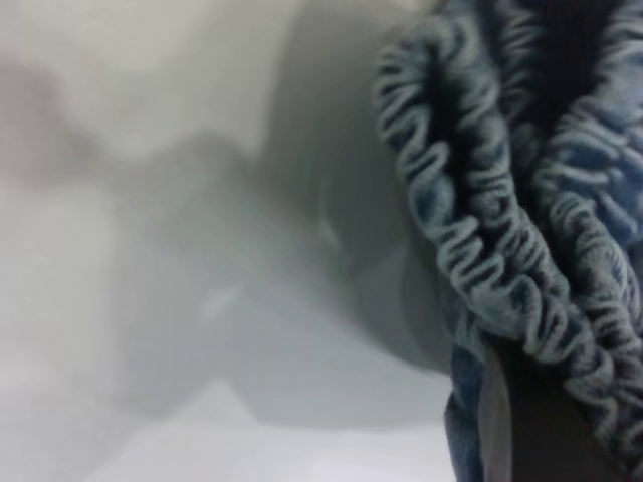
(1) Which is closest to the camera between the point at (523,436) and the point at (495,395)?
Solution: the point at (523,436)
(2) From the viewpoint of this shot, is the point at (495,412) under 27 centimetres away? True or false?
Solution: true
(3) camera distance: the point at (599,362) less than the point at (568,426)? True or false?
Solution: false
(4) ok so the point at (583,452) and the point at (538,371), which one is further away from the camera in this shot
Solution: the point at (538,371)
